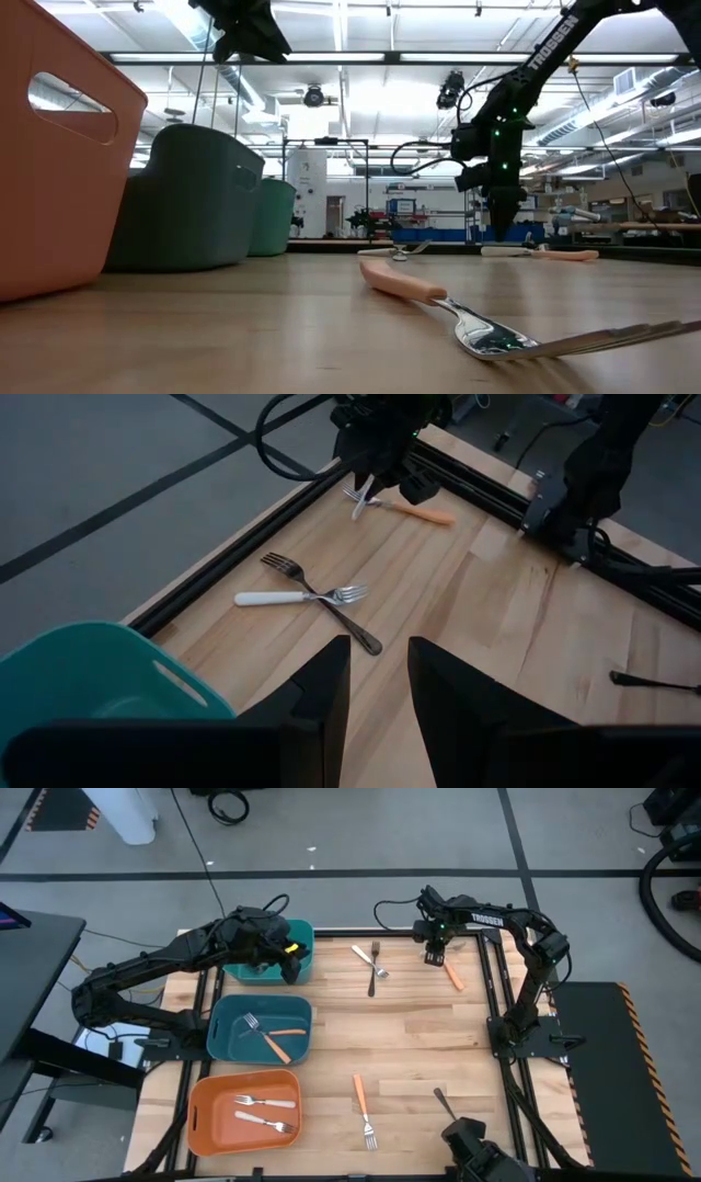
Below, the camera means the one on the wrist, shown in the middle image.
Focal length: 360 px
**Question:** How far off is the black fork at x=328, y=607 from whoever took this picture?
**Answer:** 0.459 meters

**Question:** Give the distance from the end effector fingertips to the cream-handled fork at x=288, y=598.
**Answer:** 0.353 meters

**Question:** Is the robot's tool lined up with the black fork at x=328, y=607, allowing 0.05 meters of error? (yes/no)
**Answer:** no

